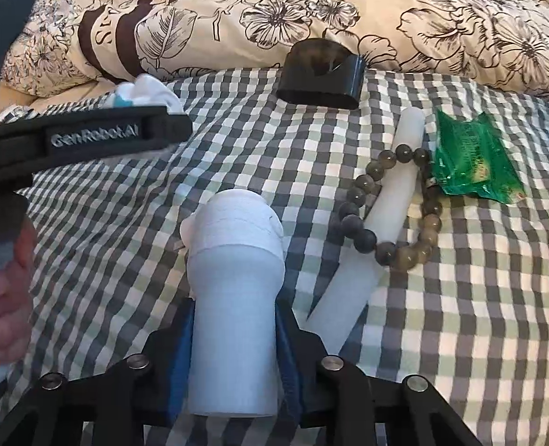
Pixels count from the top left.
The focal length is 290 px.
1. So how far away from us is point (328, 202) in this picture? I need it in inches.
Close to 6.7 in.
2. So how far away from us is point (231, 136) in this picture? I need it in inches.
Close to 8.8 in.
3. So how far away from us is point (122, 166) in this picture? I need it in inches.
Close to 9.3 in.
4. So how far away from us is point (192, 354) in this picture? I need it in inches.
Close to 3.7 in.
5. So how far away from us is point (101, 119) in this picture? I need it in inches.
Close to 3.5 in.
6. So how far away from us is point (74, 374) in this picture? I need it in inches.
Close to 4.8 in.
